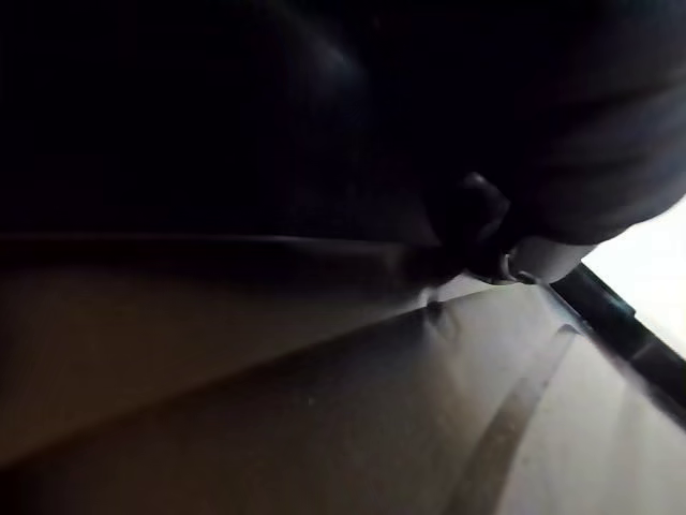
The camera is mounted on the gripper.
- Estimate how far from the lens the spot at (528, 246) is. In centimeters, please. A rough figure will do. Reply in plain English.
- Along the camera's viewing axis, the spot at (528, 246) is 9cm out.
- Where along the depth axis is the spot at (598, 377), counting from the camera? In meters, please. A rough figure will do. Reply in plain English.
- The range from the camera to the spot at (598, 377) is 0.14m.
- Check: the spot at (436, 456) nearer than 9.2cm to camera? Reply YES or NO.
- YES
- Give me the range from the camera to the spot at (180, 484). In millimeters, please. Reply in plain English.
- In camera coordinates, the spot at (180, 484) has a depth of 41mm.
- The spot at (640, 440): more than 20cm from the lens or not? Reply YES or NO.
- NO
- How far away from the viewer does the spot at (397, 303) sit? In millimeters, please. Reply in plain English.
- The estimated depth of the spot at (397, 303) from the camera is 90mm.
